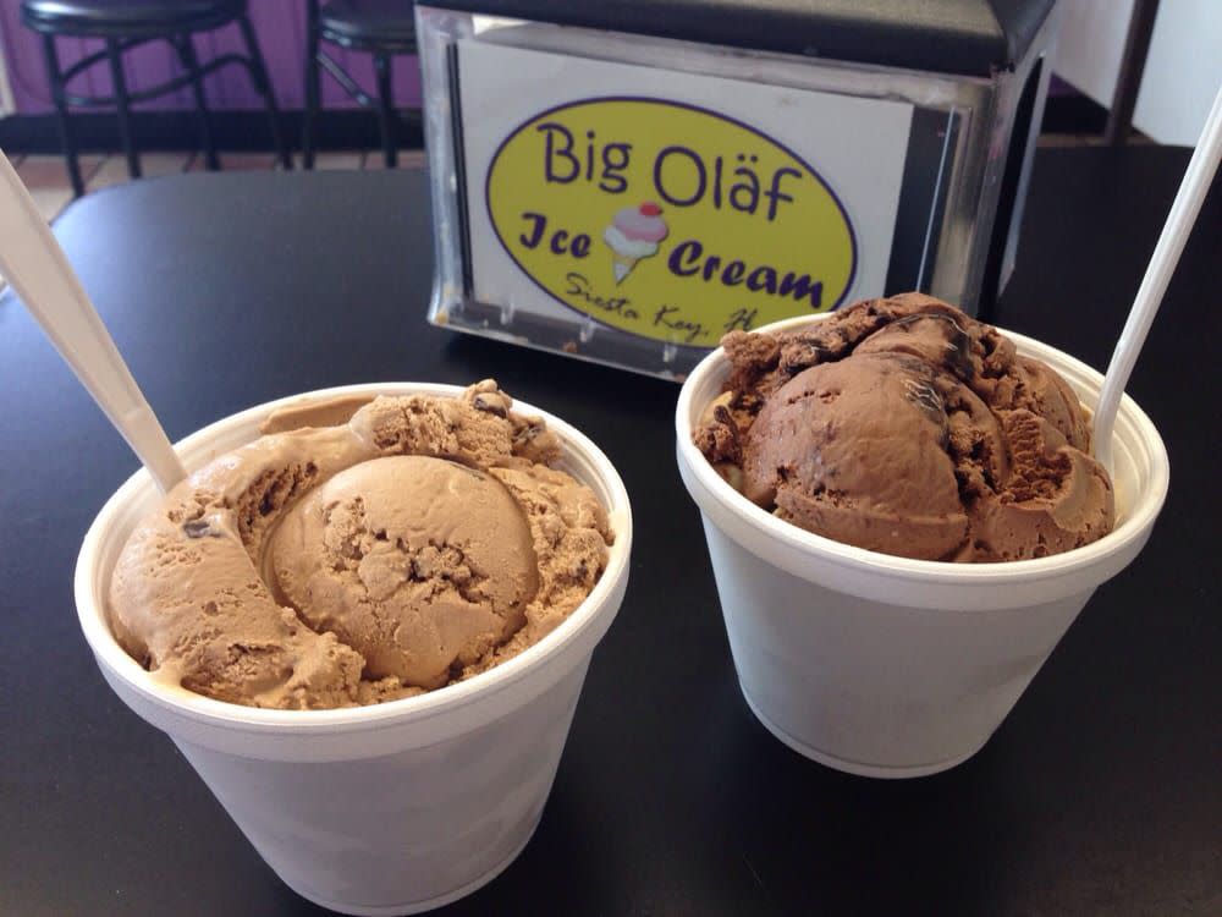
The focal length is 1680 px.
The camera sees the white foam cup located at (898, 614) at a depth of 11.9 inches.
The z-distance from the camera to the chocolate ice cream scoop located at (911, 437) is 12.1 inches.
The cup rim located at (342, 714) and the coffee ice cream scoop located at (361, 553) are 1.4 inches apart.
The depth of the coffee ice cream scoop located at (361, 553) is 11.7 inches.
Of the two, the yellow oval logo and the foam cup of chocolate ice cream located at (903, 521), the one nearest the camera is the foam cup of chocolate ice cream.
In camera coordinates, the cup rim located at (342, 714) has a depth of 10.6 inches.
